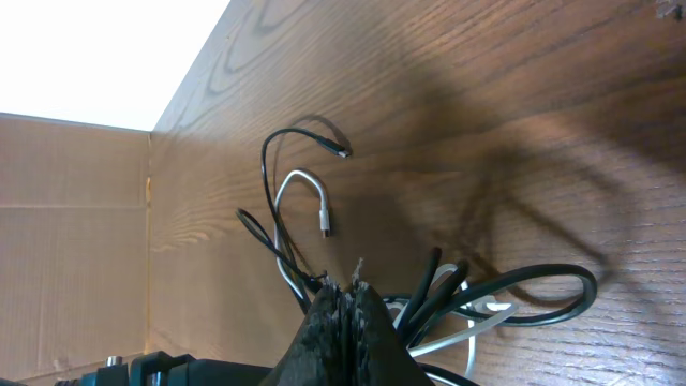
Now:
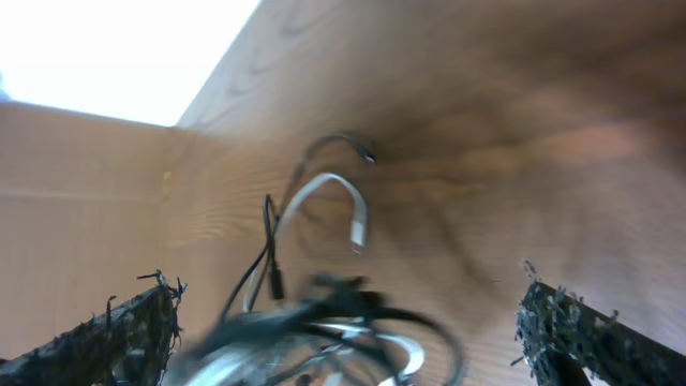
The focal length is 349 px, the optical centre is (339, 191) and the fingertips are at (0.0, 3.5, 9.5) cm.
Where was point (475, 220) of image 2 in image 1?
[447, 208]
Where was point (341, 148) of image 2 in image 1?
[313, 144]
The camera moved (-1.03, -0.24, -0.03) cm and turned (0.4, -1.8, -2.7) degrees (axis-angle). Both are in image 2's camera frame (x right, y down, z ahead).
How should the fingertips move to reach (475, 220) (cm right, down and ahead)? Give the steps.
In image 1: (447, 208)
Lens distortion: small
Corrected for the turn = (447, 208) rotated by (-0.4, 1.8, 2.7) degrees = (458, 216)
Disparity in x = 458 - 475 = -17 px
Pixels from centre = 458 - 339 = 119 px
Depth = (focal length * move right - pixels from centre * move ahead) / disparity = (349 * (-1.03) - 119 * (-0.03)) / (-17) = (-359.47 - (-3.57)) / (-17) = -355.9 / (-17) = 20.9 cm
Right of the camera = (x - centre x) * depth / focal length = (475 - 339) * 20.9 / 349 = 8.1 cm
Down from the camera = (y - centre y) * depth / focal length = (220 - 191) * 20.9 / 349 = 1.7 cm
From the fingertips = (right, down, depth) - fingertips = (8.1, 1.7, 20.9) - (0.0, 3.5, 9.5) = (8.1, -1.8, 11.4) cm
If I closed now, would that point be between the fingertips? no
